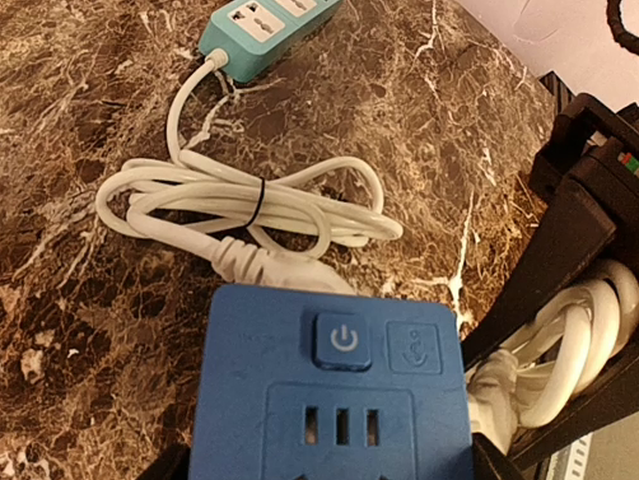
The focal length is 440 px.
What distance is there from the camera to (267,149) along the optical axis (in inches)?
11.26

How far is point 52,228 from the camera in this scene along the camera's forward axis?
0.664 ft

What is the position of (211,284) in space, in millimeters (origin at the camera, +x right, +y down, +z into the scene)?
(-60, 25, 237)

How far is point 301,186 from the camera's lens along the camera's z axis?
28.8cm

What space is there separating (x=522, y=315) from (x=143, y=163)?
0.639ft

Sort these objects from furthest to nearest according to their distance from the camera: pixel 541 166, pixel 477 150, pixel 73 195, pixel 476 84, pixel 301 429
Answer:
pixel 476 84, pixel 477 150, pixel 73 195, pixel 541 166, pixel 301 429

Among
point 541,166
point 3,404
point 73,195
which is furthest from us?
point 73,195

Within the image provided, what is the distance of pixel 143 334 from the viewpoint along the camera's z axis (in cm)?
21.0

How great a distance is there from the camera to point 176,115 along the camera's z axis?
251mm

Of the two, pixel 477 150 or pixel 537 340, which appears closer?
pixel 537 340

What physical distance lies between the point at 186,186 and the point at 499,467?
19.0 cm

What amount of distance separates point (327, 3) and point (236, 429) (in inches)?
13.25

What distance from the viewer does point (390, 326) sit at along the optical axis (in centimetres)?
9.8

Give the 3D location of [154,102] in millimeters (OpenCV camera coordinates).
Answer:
(-105, -87, 256)

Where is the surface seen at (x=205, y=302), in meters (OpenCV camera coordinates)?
(-0.062, 0.034, 0.232)

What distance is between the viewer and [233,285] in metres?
0.097

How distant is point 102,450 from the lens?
0.589ft

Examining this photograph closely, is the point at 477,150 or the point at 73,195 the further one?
the point at 477,150

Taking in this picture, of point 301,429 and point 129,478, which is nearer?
point 301,429

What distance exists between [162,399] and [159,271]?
0.223 ft

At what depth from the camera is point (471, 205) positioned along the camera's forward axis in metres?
0.371

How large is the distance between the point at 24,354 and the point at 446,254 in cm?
29.5

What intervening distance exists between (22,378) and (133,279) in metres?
0.080
